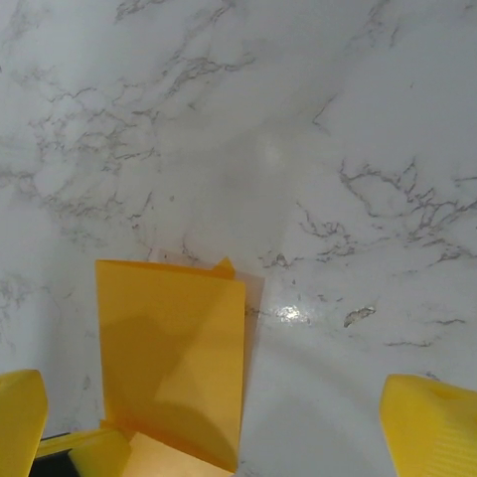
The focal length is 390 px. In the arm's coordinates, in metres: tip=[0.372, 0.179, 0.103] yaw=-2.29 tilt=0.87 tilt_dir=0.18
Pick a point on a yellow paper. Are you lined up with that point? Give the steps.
Yellow paper: pixel (170, 320)
Where the gripper would land if lowered straight down: (364, 342)
Error right in the image ≈ -0.104 m
Error up in the image ≈ 0.001 m
Image right, in the arm's axes = (cos(yaw), sin(yaw)) = (cos(-2.29), sin(-2.29)) = (-0.659, -0.752)
Image up, in the arm's axes = (-sin(yaw), cos(yaw)) = (0.752, -0.659)
Move = error right × image right + error up × image up = -0.104 × (-0.659, -0.752) + 0.001 × (0.752, -0.659) = (0.069, 0.078) m
Goal = tip + move = (0.372, 0.179) + (0.069, 0.078) = (0.441, 0.257) m
Length of the move = √(0.069² + 0.078²) = 0.104 m
Lined up (within 0.02 m)? 0.104 ≥ 0.02, so no
